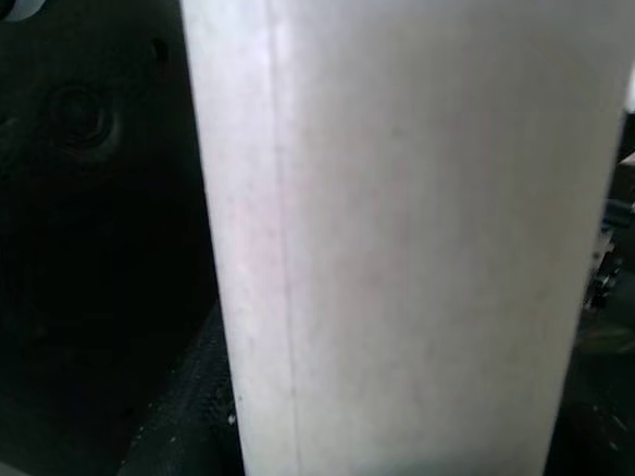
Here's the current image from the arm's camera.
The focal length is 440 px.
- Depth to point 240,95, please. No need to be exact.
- 5 cm
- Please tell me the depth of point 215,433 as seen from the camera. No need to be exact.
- 6 cm
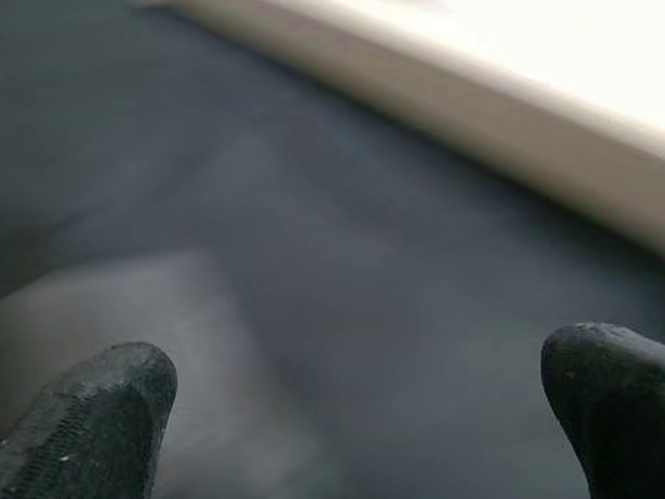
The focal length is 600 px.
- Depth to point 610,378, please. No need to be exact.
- 8 cm
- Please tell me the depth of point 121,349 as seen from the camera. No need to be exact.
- 9 cm
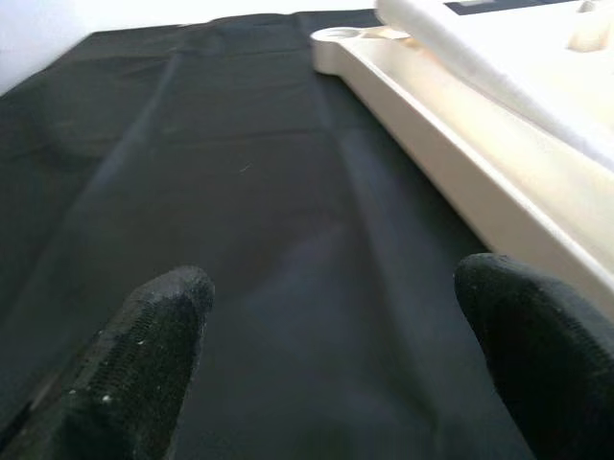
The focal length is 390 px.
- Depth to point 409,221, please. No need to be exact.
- 23 cm
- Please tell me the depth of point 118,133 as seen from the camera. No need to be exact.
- 35 cm
